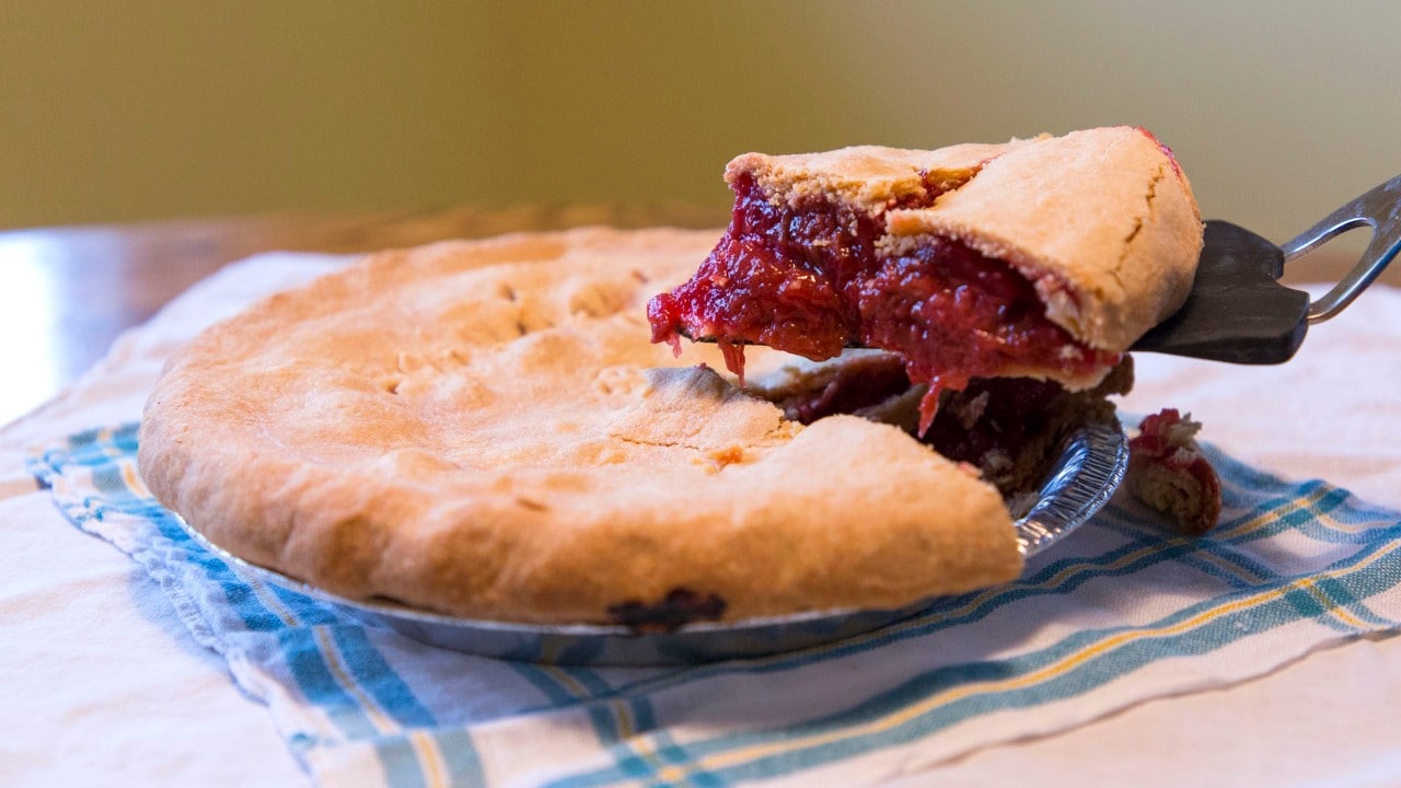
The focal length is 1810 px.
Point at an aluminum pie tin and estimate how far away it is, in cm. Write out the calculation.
Pixel: (730, 638)
Endpoints: (205, 547), (1109, 498)
Size in the image = √((1109 − 205)² + (547 − 498)²) = 905 px
Actual size ≈ 21.5 cm
Depth = focal length × actual size / size in the image = 1810 × 21.5 / 905 = 43.0 cm
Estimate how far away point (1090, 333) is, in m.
0.448
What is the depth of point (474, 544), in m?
0.409
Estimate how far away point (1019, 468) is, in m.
0.522
